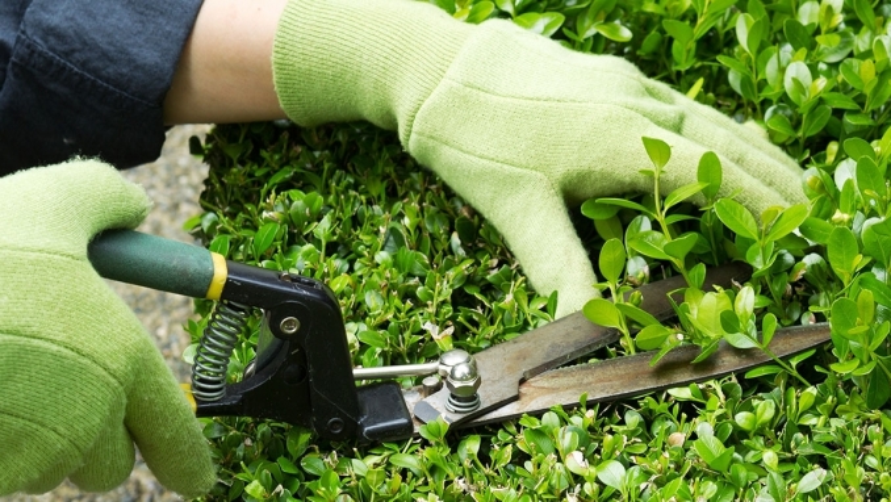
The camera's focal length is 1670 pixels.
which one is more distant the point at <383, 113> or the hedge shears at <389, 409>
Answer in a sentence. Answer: From the camera's viewpoint, the farther of the point at <383, 113> and the hedge shears at <389, 409> is the point at <383, 113>.
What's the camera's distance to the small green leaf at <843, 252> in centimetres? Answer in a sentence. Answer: From the viewpoint of this photo, the small green leaf at <843, 252> is 67.5 cm away.
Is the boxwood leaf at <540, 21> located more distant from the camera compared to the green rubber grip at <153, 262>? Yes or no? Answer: Yes.
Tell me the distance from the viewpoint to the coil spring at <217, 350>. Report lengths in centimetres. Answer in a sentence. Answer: Seen from the camera, the coil spring at <217, 350> lies at a depth of 68.9 cm.
